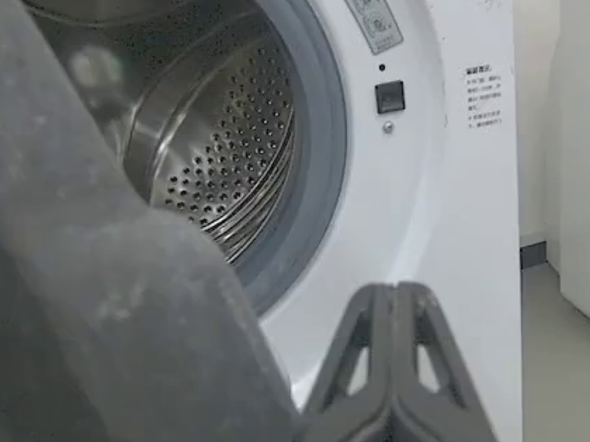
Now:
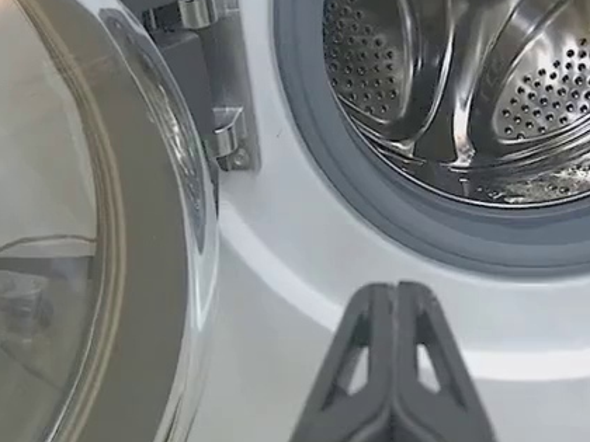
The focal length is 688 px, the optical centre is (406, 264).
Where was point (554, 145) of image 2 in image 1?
[208, 234]
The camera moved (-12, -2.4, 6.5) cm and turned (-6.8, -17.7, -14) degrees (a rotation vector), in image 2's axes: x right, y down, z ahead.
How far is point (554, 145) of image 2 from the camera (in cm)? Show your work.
In image 1: (208, 234)
Lens distortion: small
Corrected for the turn = (208, 234) rotated by (6.8, 17.7, 14) degrees = (445, 134)
Shift in x = 445 - 554 = -109 px
Pixels from centre = 445 - 406 = 39 px
Depth = (focal length × move right - pixels from centre × move ahead) / shift = (688 × (-12) - 39 × 6.5) / (-109) = (-8256 - 253.5) / (-109) = -8509.5 / (-109) = 78.1 cm
